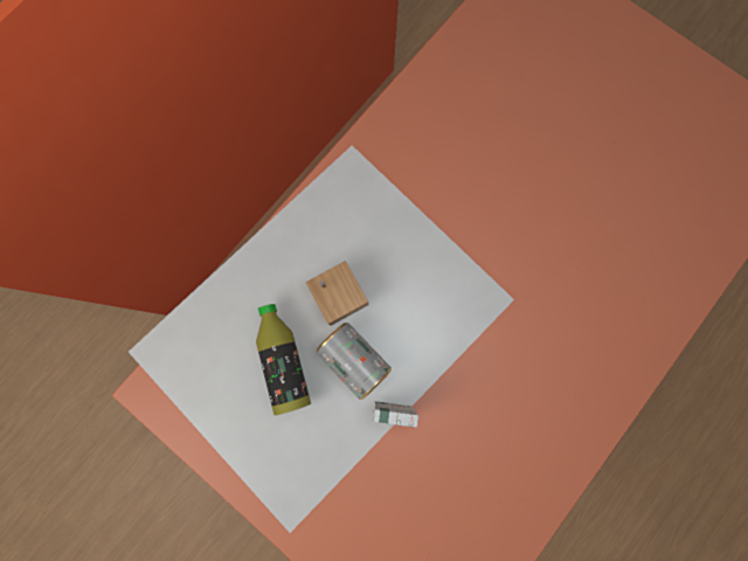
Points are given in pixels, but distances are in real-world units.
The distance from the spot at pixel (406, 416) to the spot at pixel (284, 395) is 7.7 inches.
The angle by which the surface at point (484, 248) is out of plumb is 90°.
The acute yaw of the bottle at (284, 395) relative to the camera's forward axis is 17°.
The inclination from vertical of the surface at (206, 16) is 0°.
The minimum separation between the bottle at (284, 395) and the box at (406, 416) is 4.1 inches.
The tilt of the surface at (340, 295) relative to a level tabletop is 0°.
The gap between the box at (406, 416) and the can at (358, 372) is 0.7 inches.
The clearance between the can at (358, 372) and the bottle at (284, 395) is 1.2 inches.
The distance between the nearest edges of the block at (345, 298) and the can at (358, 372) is 0.4 inches.
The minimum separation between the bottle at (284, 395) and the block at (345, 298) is 2.3 inches.
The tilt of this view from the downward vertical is 9°.
